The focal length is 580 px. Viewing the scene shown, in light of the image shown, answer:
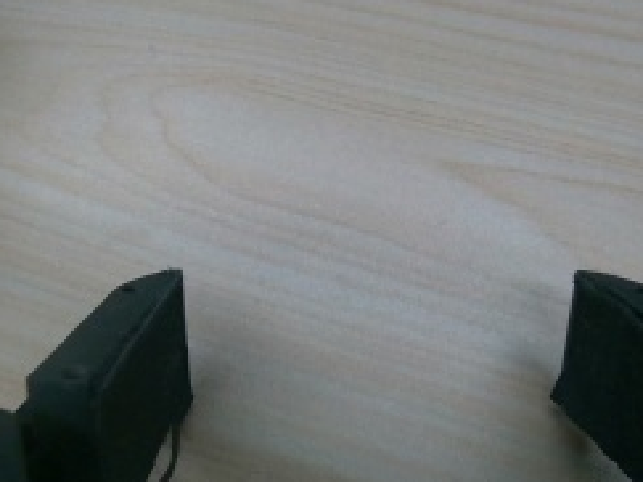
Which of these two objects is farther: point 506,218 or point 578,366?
point 506,218

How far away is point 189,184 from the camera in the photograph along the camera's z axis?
0.13 m

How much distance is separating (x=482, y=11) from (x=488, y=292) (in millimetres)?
81

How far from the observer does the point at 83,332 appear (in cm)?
7.0

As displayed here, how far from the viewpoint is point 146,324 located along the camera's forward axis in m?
0.07

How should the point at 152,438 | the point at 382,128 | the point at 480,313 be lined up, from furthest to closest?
the point at 382,128
the point at 480,313
the point at 152,438

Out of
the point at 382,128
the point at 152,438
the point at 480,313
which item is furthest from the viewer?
the point at 382,128

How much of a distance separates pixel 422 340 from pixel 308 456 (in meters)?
0.03

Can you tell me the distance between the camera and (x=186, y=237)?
122 mm

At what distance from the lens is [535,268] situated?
117 mm

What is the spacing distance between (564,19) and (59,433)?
0.493ft

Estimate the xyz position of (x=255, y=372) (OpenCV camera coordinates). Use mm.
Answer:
(-12, 25, 108)

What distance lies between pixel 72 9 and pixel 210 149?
0.06m

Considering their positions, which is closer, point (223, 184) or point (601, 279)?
point (601, 279)

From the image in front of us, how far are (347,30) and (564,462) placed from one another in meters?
0.11

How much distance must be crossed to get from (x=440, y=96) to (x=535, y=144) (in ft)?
0.08

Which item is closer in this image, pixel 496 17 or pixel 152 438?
pixel 152 438

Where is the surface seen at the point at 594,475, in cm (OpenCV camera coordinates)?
(4.8, 4.1, 9.8)

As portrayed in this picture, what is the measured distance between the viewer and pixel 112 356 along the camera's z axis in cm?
6.6

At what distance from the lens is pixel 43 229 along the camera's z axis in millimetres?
123

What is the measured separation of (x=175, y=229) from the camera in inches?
4.84

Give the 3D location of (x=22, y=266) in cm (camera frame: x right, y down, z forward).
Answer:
(-6.2, 0.5, 11.9)

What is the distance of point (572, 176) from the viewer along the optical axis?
0.420 ft
